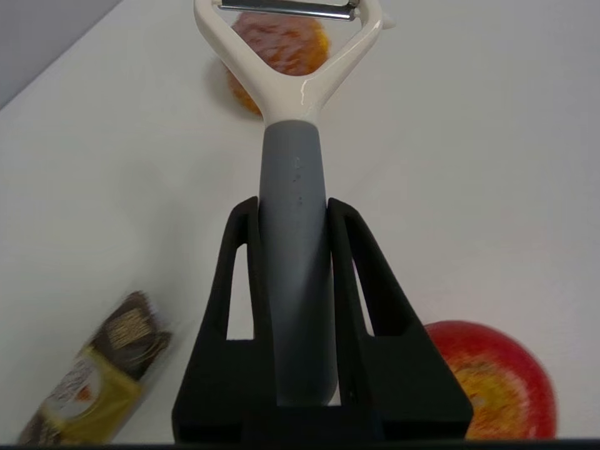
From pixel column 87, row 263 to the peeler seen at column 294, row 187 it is 210 millimeters.
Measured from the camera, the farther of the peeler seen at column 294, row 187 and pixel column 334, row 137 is pixel column 334, row 137.
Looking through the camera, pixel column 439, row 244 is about 272 millimeters away.
